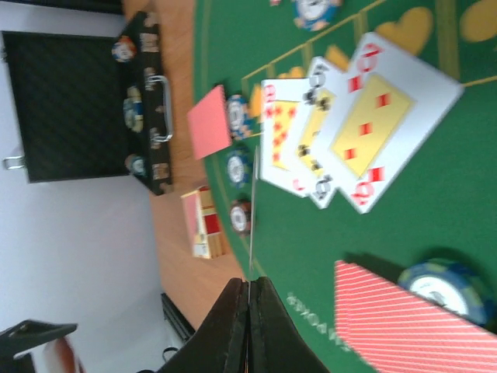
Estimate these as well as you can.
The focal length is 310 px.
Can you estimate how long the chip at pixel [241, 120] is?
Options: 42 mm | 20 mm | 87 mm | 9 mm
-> 42 mm
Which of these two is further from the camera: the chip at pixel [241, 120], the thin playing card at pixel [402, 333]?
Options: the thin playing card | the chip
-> the chip
